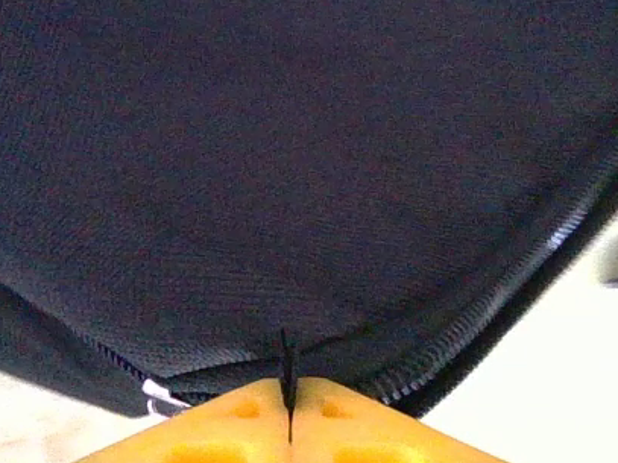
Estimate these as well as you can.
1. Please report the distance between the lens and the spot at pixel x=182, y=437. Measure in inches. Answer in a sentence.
Along the camera's viewing axis, the spot at pixel x=182, y=437 is 2.9 inches out.
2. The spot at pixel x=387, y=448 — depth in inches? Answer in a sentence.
The distance between the lens and the spot at pixel x=387, y=448 is 2.9 inches.
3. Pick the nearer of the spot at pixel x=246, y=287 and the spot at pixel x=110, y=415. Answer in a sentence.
Of the two, the spot at pixel x=246, y=287 and the spot at pixel x=110, y=415, the one nearest the camera is the spot at pixel x=246, y=287.
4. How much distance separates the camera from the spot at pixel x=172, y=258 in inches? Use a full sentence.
The camera's distance to the spot at pixel x=172, y=258 comes out to 5.4 inches.
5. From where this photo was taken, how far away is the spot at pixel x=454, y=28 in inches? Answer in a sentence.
The camera sees the spot at pixel x=454, y=28 at a depth of 6.2 inches.
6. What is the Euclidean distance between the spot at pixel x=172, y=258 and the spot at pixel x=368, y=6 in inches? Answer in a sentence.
The spot at pixel x=368, y=6 lies at a distance from the spot at pixel x=172, y=258 of about 3.2 inches.
